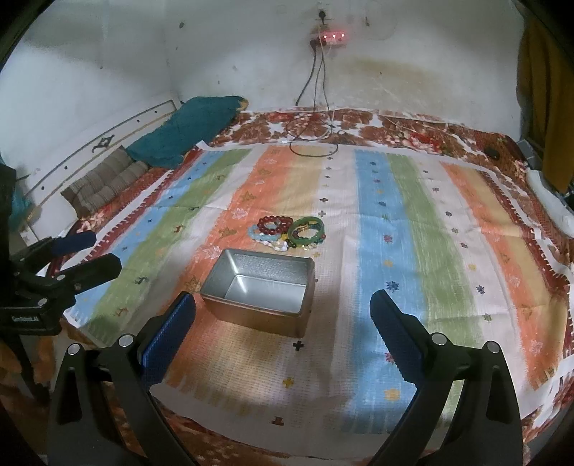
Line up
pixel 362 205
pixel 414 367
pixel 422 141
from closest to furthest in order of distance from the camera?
pixel 414 367 → pixel 362 205 → pixel 422 141

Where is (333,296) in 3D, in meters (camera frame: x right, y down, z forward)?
(0.072, 0.094, 0.324)

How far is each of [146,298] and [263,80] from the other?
111.5cm

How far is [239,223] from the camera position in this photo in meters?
0.477

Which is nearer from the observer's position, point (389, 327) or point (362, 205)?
point (389, 327)

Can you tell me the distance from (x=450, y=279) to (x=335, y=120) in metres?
0.850

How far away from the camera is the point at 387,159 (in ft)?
2.170

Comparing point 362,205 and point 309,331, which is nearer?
point 309,331

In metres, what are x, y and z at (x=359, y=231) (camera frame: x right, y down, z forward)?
(0.145, -0.007, 0.420)

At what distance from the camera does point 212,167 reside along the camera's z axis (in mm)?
725

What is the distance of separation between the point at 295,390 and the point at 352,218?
1.140ft

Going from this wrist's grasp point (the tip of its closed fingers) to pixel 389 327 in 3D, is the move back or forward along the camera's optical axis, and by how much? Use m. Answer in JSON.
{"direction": "back", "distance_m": 0.041}

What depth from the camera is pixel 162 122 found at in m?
1.016

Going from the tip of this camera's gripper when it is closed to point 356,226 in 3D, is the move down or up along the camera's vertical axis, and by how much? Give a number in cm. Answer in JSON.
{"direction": "up", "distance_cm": 5.4}

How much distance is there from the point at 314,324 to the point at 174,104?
56.22 inches

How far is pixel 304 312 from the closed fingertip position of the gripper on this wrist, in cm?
14.7

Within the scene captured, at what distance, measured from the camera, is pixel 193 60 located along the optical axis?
901mm

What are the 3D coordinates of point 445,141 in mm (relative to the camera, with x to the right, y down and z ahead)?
(690, -404, 713)

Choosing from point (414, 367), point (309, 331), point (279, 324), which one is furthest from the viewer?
point (309, 331)

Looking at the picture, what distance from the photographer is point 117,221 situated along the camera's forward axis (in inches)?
21.06

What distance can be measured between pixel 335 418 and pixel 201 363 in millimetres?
188

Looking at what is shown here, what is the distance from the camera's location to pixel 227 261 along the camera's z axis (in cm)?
34.0

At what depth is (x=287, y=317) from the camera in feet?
0.803

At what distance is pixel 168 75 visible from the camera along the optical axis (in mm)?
968

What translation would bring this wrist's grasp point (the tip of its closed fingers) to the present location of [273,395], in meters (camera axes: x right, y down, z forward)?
(-0.017, 0.157, 0.086)

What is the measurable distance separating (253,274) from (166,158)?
731 mm

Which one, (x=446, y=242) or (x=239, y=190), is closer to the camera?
(x=446, y=242)
